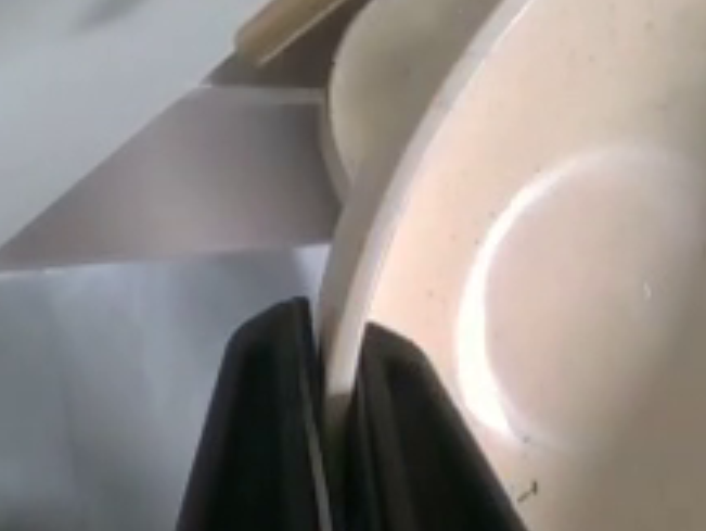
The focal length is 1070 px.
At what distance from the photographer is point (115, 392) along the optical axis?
0.84 m

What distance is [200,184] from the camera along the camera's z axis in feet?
2.57

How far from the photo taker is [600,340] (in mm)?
180

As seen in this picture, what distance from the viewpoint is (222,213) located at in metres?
0.79

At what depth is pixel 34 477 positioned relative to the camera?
2.579 feet

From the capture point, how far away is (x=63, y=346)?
2.705 ft

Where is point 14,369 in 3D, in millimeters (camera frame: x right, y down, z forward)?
(-262, 79, 796)

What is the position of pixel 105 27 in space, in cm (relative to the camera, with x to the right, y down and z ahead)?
(-7.1, -6.7, 30.6)

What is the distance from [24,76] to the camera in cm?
32.4

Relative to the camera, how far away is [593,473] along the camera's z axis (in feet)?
0.59

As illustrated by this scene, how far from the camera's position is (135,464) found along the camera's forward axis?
0.84 meters

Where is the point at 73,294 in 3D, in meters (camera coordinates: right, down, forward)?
(-0.226, 0.023, 0.839)

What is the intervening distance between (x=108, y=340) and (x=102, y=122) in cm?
48.0
